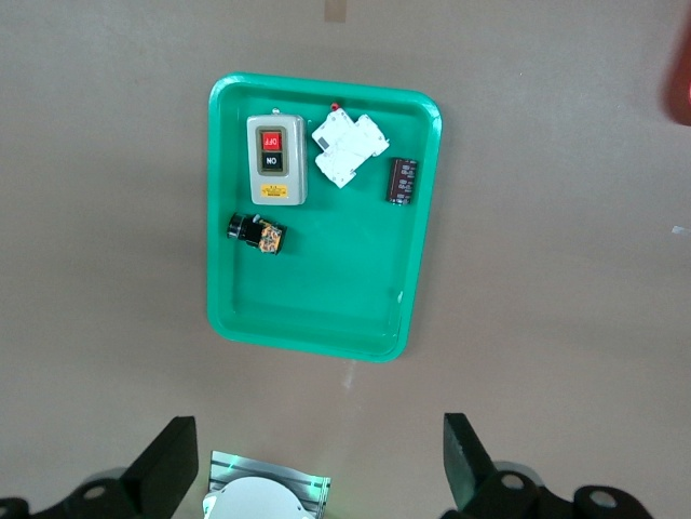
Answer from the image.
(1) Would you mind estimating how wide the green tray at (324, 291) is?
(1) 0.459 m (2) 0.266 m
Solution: 2
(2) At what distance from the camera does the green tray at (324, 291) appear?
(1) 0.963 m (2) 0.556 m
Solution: 2
